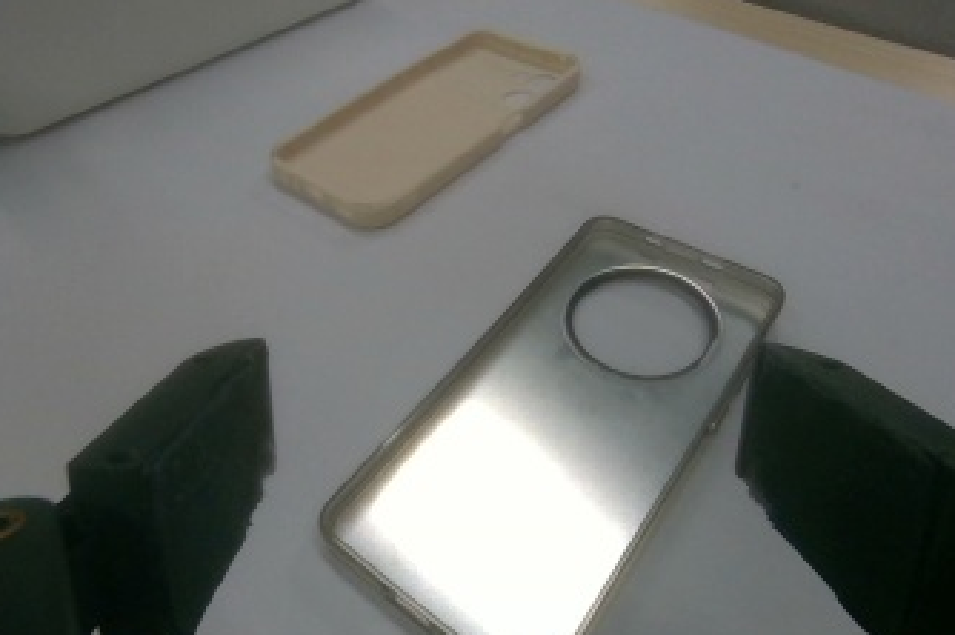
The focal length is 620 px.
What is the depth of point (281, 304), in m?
0.250
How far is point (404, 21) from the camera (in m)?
0.413
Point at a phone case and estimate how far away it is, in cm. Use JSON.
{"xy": [487, 519], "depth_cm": 18.6}
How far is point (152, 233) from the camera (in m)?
0.285
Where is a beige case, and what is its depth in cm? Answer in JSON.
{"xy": [370, 161], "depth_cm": 30.9}
